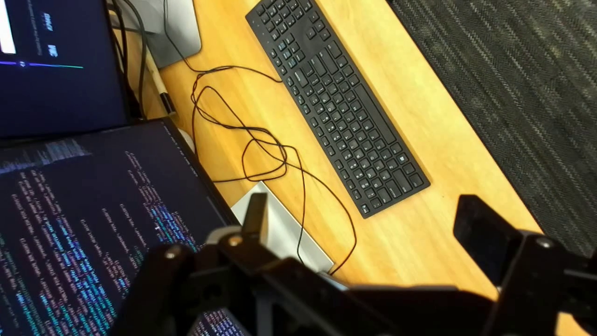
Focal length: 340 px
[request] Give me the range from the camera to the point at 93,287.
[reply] 43.2 centimetres
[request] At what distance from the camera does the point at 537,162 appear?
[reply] 114.3 centimetres
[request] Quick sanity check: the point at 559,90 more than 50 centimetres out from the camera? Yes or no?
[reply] yes
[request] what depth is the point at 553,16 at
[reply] 106.5 centimetres
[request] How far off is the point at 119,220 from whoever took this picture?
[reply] 49.5 centimetres
